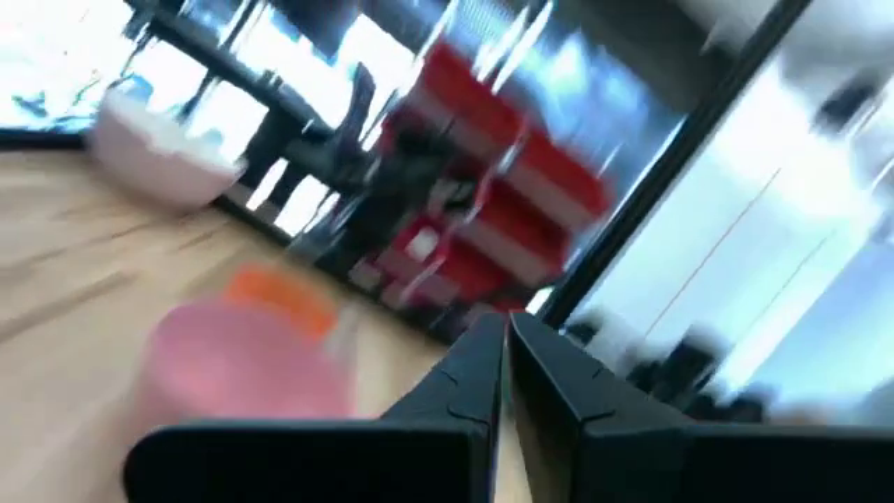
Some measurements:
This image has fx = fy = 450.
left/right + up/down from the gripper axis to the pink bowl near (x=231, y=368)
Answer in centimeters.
19 cm to the left and 15 cm down

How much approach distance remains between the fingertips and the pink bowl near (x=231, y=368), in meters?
0.21 m

